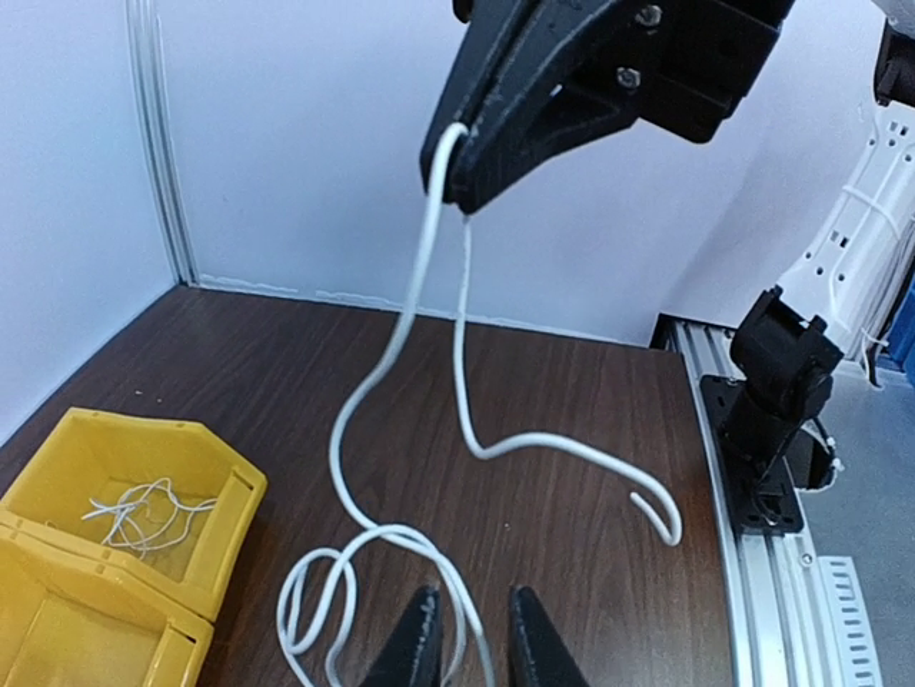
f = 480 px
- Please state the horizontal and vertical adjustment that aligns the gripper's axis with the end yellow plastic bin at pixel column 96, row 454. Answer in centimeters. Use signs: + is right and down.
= (-31.8, 11.8)
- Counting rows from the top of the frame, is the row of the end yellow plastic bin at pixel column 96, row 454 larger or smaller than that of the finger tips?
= smaller
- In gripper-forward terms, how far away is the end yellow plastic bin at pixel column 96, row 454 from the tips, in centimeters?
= 18.9
